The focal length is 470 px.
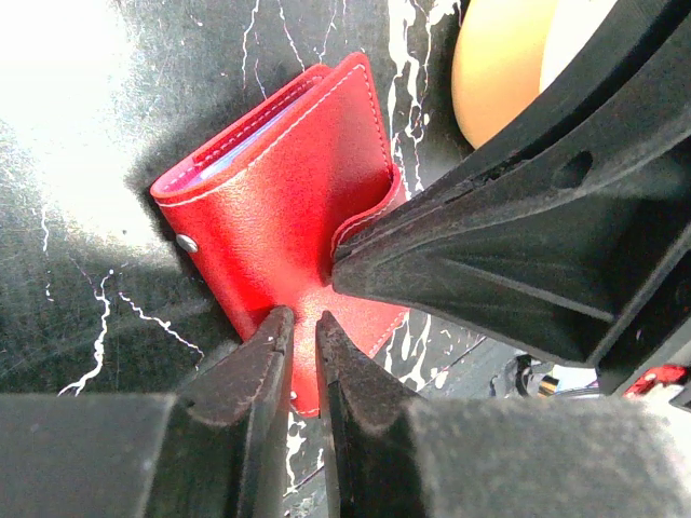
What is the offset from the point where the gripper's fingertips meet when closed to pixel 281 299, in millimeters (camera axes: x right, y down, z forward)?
(-6, -7, -5)

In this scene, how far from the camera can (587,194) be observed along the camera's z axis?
0.363 feet

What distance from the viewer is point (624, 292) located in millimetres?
119

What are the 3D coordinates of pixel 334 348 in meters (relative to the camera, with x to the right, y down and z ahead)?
(-0.003, 0.021, 0.108)

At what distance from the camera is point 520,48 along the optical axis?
0.609ft

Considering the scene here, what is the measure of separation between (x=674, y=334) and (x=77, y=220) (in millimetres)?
139

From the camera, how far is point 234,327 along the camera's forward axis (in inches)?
5.55

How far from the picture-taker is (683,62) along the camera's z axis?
3.40 inches

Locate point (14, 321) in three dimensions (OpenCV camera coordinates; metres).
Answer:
(-0.076, 0.014, 0.100)

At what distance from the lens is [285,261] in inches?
5.51

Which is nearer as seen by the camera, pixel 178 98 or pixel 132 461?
pixel 132 461

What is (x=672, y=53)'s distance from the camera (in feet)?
0.293

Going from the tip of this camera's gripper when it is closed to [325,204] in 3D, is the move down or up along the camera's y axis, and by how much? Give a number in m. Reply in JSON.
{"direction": "up", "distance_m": 0.036}

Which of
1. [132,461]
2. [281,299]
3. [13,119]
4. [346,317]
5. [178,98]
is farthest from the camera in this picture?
[346,317]

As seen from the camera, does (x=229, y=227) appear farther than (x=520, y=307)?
No

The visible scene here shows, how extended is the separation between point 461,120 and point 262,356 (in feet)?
0.511

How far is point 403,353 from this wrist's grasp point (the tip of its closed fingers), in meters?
0.105

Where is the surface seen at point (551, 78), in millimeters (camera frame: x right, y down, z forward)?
(79, -69, 185)

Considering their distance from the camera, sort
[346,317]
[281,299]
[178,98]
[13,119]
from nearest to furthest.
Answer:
[13,119], [178,98], [281,299], [346,317]

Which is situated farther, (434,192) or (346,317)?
(346,317)

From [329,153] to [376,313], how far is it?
68 mm

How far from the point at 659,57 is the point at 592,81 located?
1.6 cm

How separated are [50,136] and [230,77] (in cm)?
5.1

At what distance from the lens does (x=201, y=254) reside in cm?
12.1

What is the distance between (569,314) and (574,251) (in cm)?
2.4

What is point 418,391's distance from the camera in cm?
26.4

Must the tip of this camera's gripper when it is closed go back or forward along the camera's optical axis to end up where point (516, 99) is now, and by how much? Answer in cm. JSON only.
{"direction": "forward", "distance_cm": 4.0}
